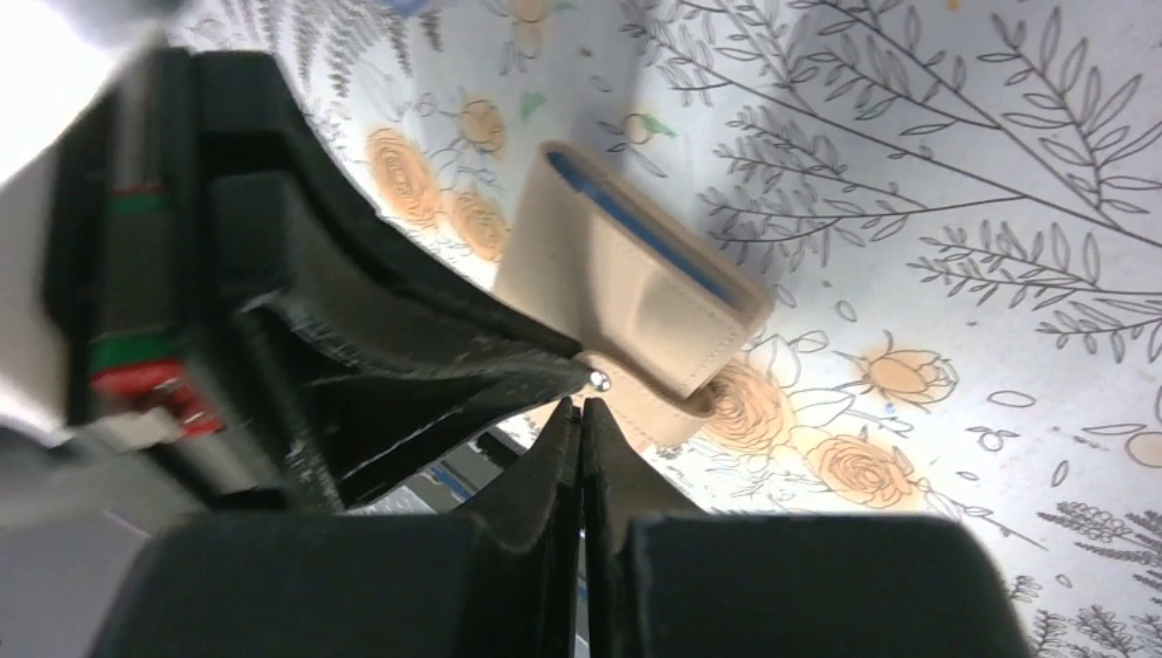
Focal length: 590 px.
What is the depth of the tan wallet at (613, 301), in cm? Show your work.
Physical span ≈ 7.5 cm
Endpoints: (515, 224), (711, 378)
Apparent span = √((711 − 515)² + (378 − 224)²) = 249 px
Distance = focal length × physical span / apparent span = 590 × 7.5 / 249 = 17.8 cm
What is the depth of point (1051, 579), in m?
0.150
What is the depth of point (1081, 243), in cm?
10.8
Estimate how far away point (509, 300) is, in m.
0.202
